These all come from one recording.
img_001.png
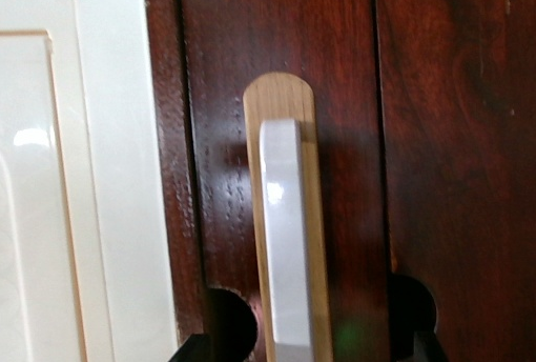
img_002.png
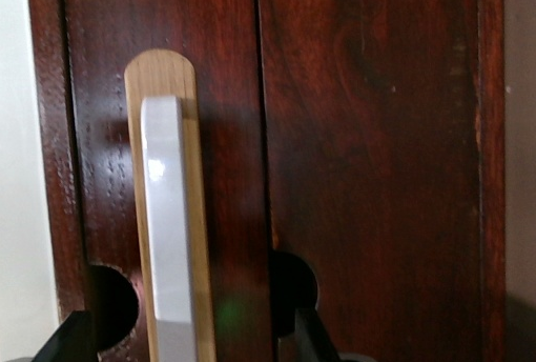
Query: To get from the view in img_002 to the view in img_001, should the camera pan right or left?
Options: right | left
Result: left
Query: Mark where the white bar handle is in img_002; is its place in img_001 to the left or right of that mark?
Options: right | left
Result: right
